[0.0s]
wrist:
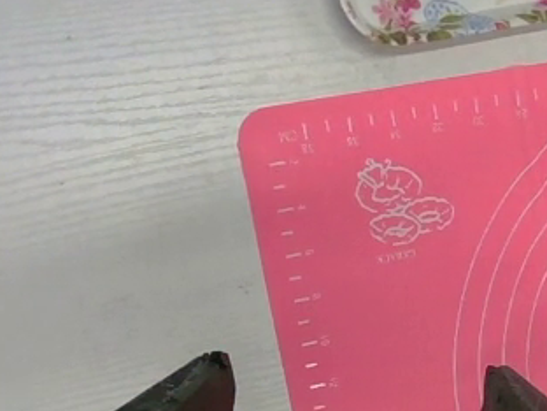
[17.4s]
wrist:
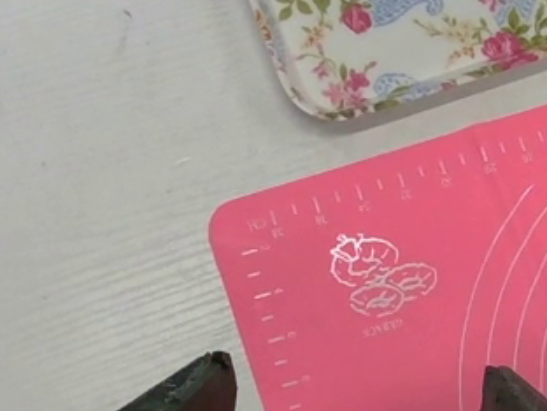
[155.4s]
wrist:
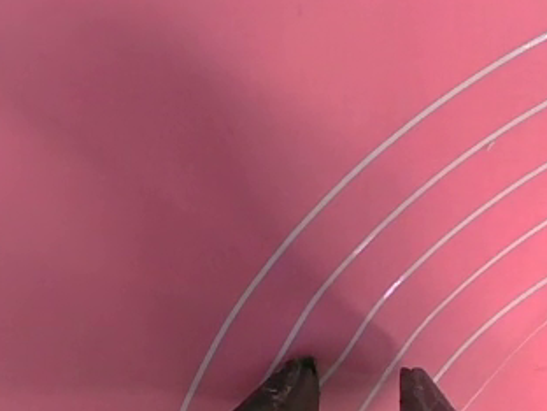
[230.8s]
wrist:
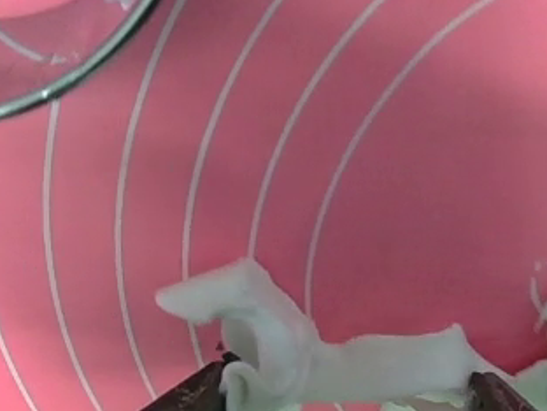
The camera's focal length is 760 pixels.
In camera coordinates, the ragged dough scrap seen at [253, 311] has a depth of 143 mm.
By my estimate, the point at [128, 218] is 141 mm from the camera.
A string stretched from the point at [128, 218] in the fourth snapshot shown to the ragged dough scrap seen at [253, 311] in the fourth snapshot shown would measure 28 mm.
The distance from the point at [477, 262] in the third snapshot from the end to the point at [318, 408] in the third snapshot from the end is 94 mm.
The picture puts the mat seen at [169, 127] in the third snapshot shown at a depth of 120 mm.
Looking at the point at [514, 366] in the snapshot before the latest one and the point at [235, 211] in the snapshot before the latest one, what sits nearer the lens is the point at [235, 211] in the snapshot before the latest one.
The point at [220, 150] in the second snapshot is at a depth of 338 mm.
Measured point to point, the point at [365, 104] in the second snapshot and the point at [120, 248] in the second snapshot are 121 mm apart.
